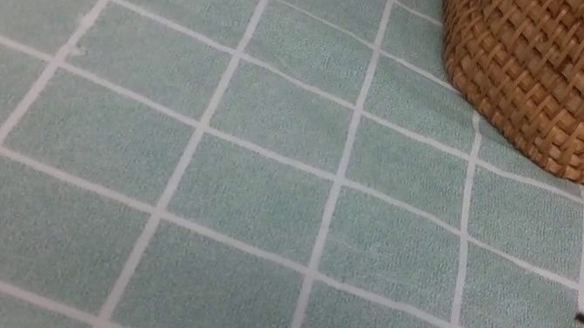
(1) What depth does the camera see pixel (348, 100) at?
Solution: 11.7 in
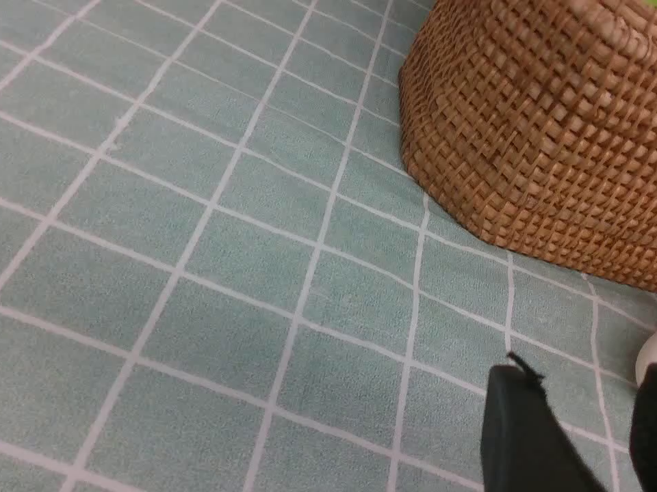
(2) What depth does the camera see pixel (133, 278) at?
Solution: 8.9 in
